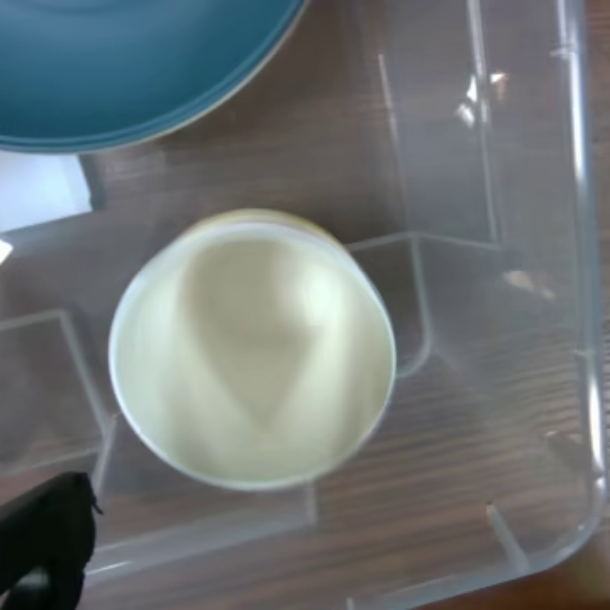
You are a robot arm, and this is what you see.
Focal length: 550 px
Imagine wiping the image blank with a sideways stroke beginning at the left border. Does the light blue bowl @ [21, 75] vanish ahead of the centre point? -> yes
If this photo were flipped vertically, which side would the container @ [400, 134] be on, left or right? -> right
